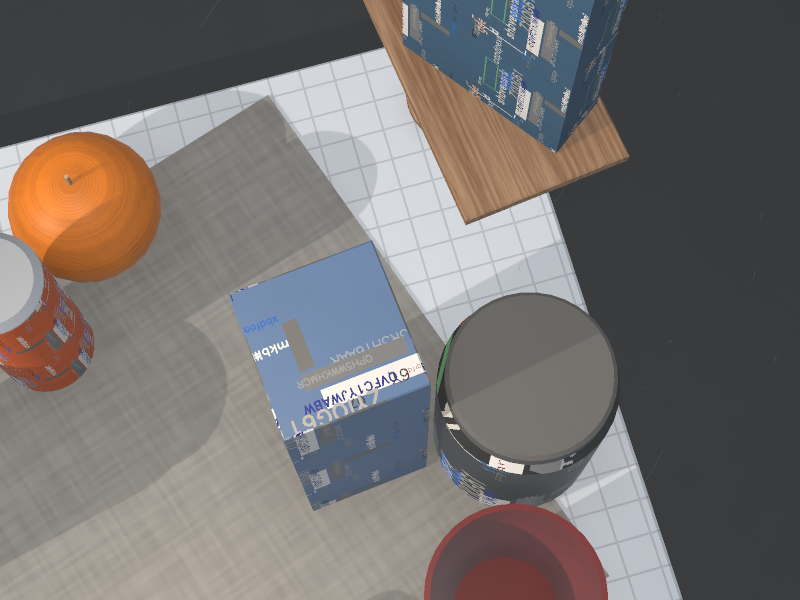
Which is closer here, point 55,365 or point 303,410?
point 303,410

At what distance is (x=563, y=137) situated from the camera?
779 mm

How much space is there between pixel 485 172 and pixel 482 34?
0.282ft

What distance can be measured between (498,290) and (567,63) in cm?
21.7

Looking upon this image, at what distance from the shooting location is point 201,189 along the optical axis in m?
0.899

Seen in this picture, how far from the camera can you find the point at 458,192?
2.581 ft

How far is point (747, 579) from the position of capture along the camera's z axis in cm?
174.1

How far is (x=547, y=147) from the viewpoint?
2.599 ft

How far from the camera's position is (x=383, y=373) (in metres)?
0.653

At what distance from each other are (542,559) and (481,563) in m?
0.037

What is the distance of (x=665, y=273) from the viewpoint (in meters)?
1.842

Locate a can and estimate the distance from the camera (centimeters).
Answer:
[39, 323], 76.1 centimeters

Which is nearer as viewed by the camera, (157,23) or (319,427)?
(319,427)

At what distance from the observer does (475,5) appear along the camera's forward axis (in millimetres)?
708

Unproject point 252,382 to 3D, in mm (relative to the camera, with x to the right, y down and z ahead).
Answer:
(-84, 47, 867)

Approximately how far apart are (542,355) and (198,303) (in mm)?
243

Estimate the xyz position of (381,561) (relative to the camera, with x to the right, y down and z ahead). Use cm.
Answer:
(-1.0, 14.4, 83.9)

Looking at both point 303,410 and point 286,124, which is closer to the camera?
point 303,410
